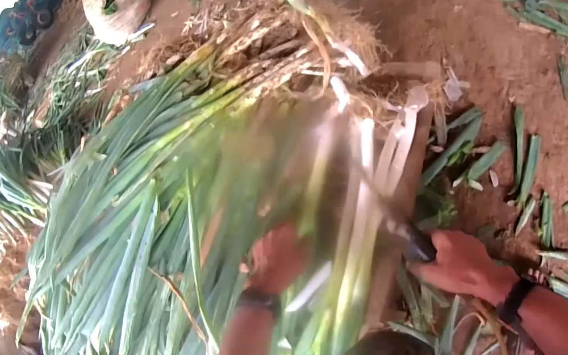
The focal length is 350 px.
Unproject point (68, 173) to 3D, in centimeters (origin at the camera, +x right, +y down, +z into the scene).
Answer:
(-42.9, -1.0, 59.3)

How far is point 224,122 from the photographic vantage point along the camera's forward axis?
62.1 centimetres

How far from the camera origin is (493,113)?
873 millimetres

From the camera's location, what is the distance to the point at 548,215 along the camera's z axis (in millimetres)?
702

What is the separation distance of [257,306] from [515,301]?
31.5 cm

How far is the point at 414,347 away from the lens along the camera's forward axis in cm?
39.0

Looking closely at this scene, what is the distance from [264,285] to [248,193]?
0.226 metres

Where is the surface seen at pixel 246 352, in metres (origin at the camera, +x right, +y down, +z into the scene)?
(-0.050, 0.201, 0.369)

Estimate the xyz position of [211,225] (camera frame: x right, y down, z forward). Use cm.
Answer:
(-13.2, 8.5, 62.0)

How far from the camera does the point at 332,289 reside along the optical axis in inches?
21.68

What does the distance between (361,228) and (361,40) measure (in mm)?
387

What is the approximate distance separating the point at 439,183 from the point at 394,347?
1.987 feet

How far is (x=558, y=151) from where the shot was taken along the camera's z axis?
74.2 centimetres

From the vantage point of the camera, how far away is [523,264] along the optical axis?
26.82 inches

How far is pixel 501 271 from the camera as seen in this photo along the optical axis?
339 mm

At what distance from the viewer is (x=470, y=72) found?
0.955 metres
